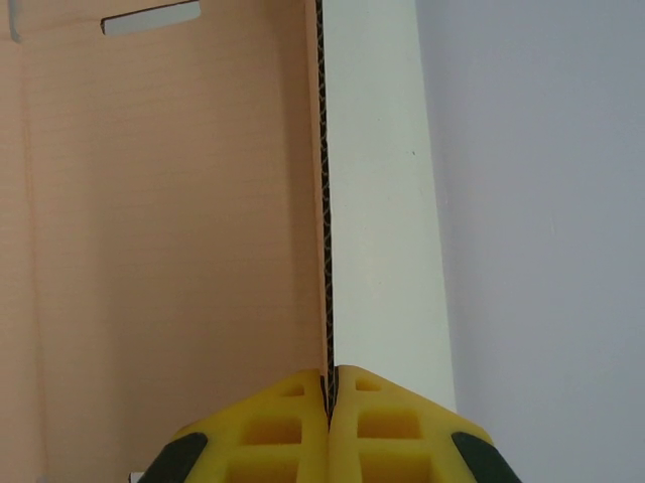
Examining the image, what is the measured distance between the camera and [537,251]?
1.413ft

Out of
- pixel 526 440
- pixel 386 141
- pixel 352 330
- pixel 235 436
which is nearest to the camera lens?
pixel 235 436

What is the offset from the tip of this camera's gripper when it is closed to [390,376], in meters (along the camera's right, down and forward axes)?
(0.060, 0.090, 0.270)

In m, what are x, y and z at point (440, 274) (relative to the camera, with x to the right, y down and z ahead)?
(0.141, 0.041, 0.478)

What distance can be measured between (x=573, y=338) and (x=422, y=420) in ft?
1.421

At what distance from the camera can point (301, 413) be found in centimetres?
7.1

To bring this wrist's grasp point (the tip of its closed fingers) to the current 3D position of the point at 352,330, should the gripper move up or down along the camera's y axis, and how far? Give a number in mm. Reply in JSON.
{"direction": "down", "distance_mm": 37}

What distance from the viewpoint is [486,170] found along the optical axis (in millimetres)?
455

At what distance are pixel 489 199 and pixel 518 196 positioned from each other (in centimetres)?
3.1

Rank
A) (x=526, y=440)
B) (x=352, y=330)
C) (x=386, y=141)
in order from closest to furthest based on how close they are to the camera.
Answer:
1. (x=352, y=330)
2. (x=386, y=141)
3. (x=526, y=440)

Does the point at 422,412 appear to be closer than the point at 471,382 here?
Yes

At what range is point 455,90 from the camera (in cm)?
46.6

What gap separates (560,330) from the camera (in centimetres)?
42.1

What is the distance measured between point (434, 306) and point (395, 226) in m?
0.124

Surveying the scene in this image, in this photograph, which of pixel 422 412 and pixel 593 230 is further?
pixel 593 230

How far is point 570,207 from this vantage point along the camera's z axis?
0.412 meters

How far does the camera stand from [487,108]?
0.448 meters

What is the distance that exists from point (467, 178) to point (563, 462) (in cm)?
33.1

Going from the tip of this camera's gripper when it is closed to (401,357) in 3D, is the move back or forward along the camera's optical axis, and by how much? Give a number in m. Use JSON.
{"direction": "forward", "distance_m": 0.289}

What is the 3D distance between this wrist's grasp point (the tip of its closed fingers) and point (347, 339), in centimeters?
22.5

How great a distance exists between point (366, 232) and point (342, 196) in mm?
45

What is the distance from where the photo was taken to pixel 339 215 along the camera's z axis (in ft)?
1.044

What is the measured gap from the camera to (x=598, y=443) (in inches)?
15.90

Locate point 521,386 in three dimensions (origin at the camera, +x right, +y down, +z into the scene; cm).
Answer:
(22.5, 16.7, 44.5)

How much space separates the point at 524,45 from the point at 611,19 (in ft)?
0.253

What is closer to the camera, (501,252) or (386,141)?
(386,141)

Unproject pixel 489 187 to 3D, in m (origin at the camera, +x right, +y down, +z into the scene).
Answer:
(0.191, -0.062, 0.455)
